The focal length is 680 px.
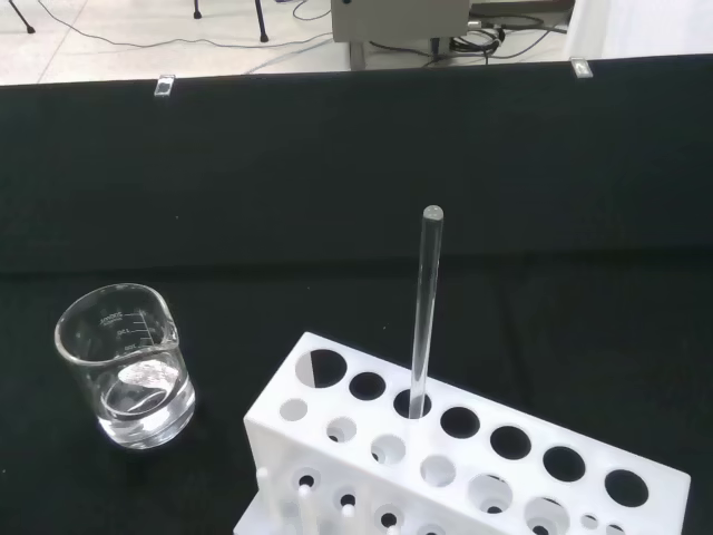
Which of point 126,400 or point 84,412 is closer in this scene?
point 126,400

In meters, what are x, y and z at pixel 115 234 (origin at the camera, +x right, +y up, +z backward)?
(-0.225, 0.031, -0.629)

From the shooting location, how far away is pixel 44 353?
53.2 cm

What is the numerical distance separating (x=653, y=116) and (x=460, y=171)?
0.768ft

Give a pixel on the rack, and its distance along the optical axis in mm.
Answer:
(469, 457), 359 mm

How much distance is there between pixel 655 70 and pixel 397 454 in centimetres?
64.2

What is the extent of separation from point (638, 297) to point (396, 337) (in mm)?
202

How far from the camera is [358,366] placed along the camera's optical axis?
0.404 m

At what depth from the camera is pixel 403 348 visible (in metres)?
0.525

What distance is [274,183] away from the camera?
0.678 m

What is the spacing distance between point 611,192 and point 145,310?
0.440 m

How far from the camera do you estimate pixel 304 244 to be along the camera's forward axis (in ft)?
2.011

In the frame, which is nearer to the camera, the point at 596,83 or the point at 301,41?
the point at 596,83

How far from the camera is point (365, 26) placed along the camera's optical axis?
7.245 feet

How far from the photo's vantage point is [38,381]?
1.682 ft

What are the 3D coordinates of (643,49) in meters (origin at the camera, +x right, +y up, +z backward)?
(0.468, 0.362, -1.134)

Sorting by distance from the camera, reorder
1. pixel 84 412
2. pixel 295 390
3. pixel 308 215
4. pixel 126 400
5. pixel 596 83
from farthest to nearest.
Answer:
pixel 596 83 → pixel 308 215 → pixel 84 412 → pixel 126 400 → pixel 295 390

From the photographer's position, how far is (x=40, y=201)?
66.7cm
